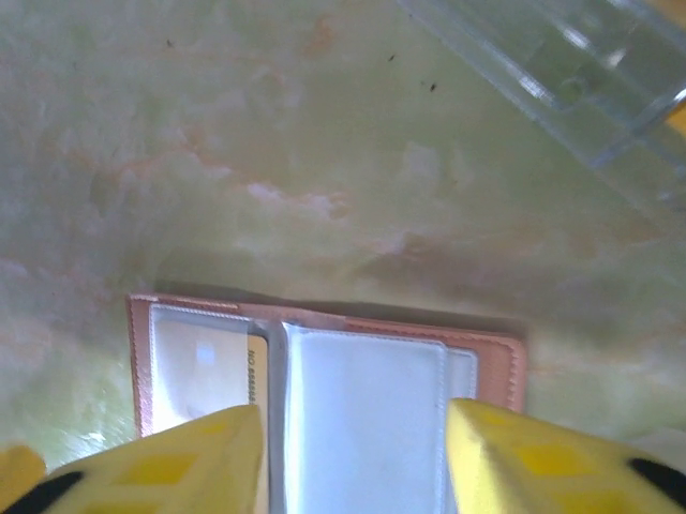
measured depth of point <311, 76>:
144 mm
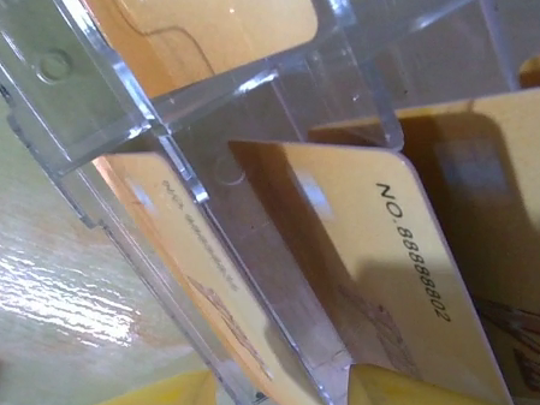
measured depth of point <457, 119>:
57 mm
